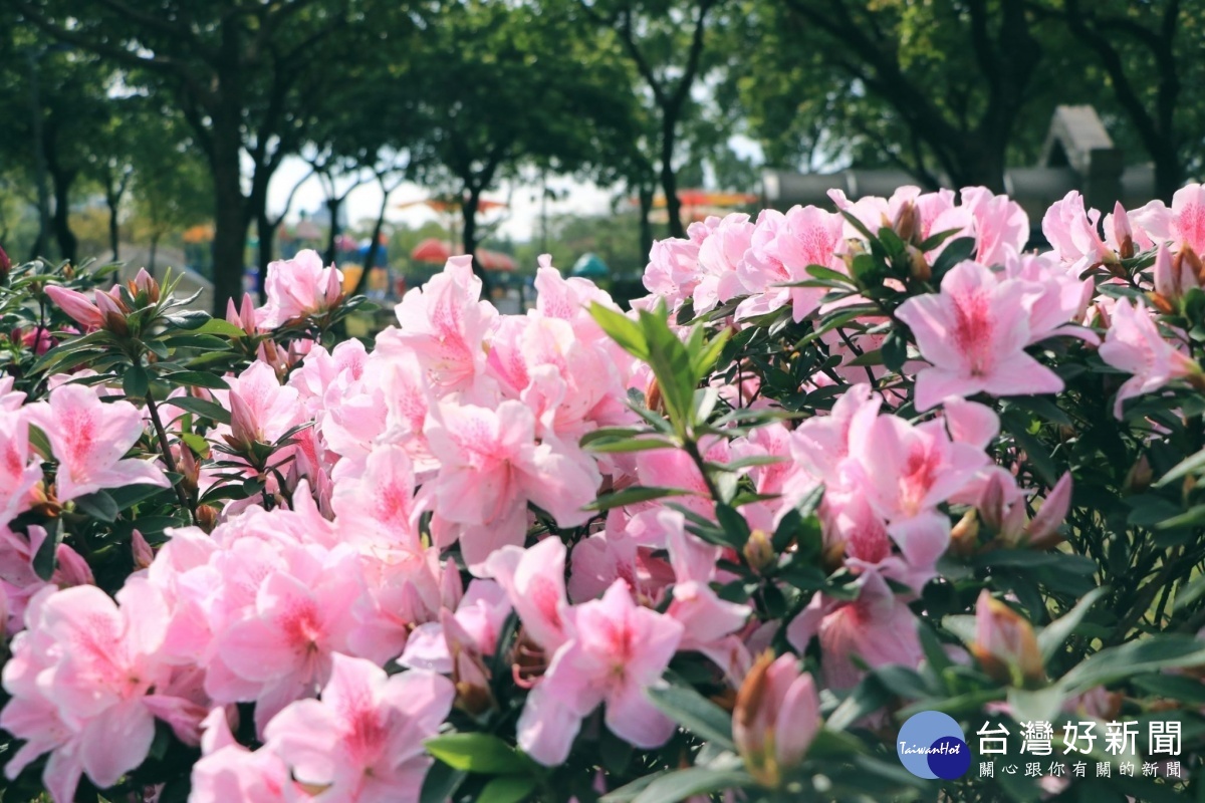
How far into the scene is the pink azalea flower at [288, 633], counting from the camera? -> 64.7 cm.
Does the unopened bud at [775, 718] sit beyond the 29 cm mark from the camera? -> Yes.
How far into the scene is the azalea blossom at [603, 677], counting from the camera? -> 63.2 cm.
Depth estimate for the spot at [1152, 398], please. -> 66.4 cm.
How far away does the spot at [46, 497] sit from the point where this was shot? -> 67.9 cm.
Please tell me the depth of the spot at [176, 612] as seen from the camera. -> 64.8 cm.
